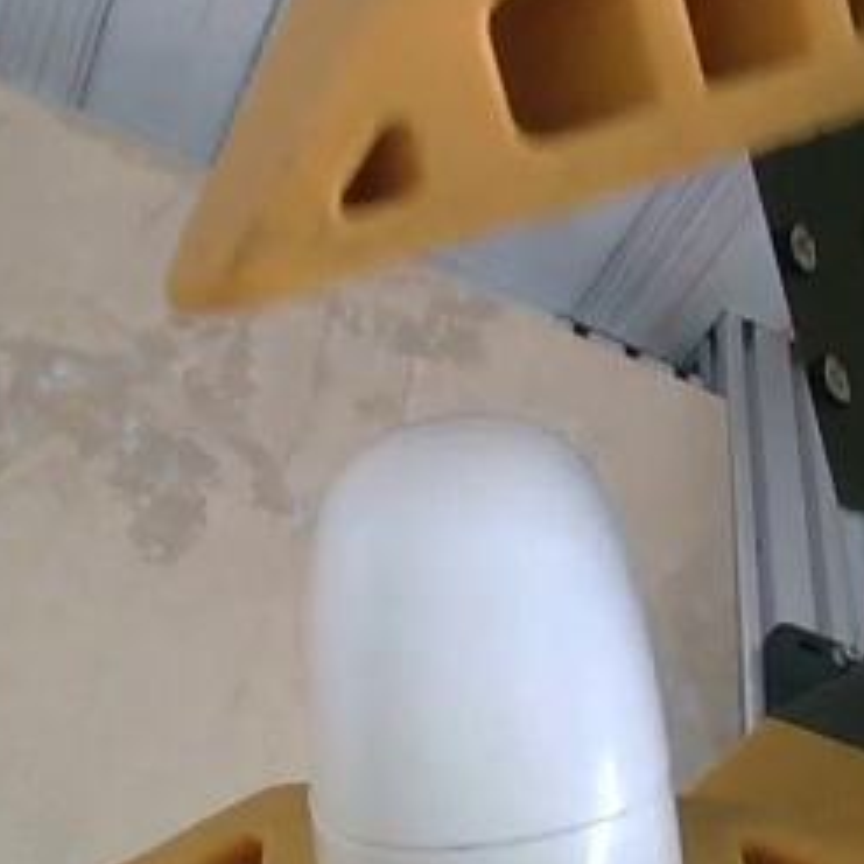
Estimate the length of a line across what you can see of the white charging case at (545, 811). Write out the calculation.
Actual size: about 1.9 cm
Edge pixels: (318, 834), (673, 799)
Size in the image = sqrt((673 - 318)^2 + (834 - 799)^2) = 357 px
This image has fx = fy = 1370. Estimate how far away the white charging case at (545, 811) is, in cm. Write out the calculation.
Distance from the camera = focal length * actual size / size in the image = 1370 * 1.9 / 357 = 7.3 cm
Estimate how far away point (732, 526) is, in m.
0.625
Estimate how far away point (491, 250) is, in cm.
72.7
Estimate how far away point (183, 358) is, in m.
0.547
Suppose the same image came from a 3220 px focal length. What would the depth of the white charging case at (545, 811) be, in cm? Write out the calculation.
Distance from the camera = focal length * actual size / size in the image = 3220 * 1.9 / 357 = 17.1 cm
